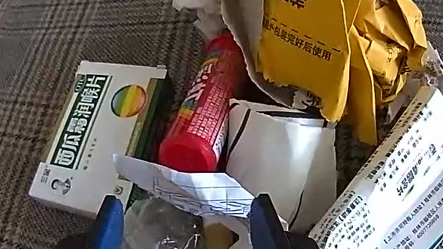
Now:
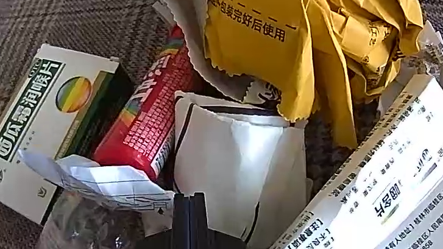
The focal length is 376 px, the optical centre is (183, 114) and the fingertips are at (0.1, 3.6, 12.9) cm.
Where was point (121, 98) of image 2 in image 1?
[170, 100]
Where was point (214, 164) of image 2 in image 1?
[270, 156]
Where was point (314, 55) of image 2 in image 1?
[350, 71]
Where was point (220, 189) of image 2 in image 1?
[276, 176]
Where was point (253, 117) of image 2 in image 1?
[299, 119]
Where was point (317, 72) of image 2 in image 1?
[350, 84]
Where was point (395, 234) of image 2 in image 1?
[411, 210]
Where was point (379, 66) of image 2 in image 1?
[392, 79]
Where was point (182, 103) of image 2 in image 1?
[238, 108]
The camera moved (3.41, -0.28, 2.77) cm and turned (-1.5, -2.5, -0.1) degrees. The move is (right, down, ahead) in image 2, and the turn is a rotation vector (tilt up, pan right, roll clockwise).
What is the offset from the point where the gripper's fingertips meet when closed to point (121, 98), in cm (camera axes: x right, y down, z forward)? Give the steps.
Match in image 1: (170, 100)
Lens distortion: small
With the camera's turn undone = (170, 100) rotated by (1.5, 2.5, 0.1) degrees = (186, 90)
Parallax in x = 186 − 121 = 65 px
Pixels from centre = 186 − 183 = 3 px
Depth = (focal length × move right − pixels from centre × move ahead) / parallax = (376 × 3.41 − 3 × 2.77) / 65 = (1282.16 − 8.31) / 65 = 1273.85 / 65 = 19.6 cm
Right of the camera = (x − centre x) × depth / focal length = (121 − 183) × 19.6 / 376 = -3.2 cm
Down from the camera = (y − centre y) × depth / focal length = (98 − 114) × 19.6 / 376 = -0.8 cm
From the fingertips = (right, down, depth) − fingertips = (-3.2, -0.8, 19.6) − (0.1, 3.6, 12.9) = (-3.3, -4.4, 6.7) cm
Between the fingers? no
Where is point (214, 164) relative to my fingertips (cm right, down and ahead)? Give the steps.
Match in image 1: (270, 156)
Lens distortion: small
With the camera's turn undone = (270, 156) rotated by (1.5, 2.5, 0.1) degrees = (287, 147)
Parallax in x = 287 − 214 = 73 px
Pixels from centre = 287 − 183 = 104 px
Depth = (focal length × move right − pixels from centre × move ahead) / parallax = (376 × 3.41 − 104 × 2.77) / 73 = (1282.16 − 288.08) / 73 = 994.08 / 73 = 13.6 cm
Right of the camera = (x − centre x) × depth / focal length = (214 − 183) × 13.6 / 376 = 1.1 cm
Down from the camera = (y − centre y) × depth / focal length = (164 − 114) × 13.6 / 376 = 1.8 cm
From the fingertips = (right, down, depth) − fingertips = (1.1, 1.8, 13.6) − (0.1, 3.6, 12.9) = (1.0, -1.8, 0.7) cm
Between the fingers? maybe
